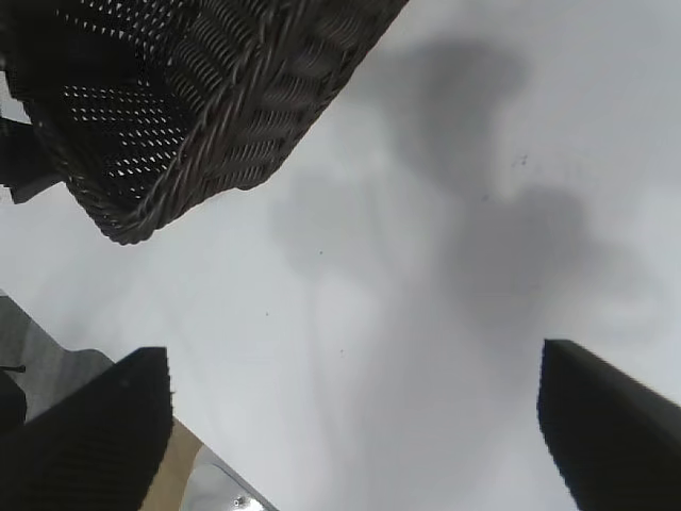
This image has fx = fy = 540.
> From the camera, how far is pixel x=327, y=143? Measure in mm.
The camera is 333 millimeters from pixel x=327, y=143.
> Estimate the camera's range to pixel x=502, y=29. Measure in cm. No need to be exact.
That's 29 centimeters.
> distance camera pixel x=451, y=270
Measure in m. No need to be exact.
Approximately 0.29 meters.
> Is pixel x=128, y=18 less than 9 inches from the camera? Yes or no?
No.
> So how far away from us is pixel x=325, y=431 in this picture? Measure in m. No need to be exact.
About 0.33 meters from the camera.
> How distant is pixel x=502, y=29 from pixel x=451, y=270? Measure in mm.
Roughly 128 millimeters in a straight line.
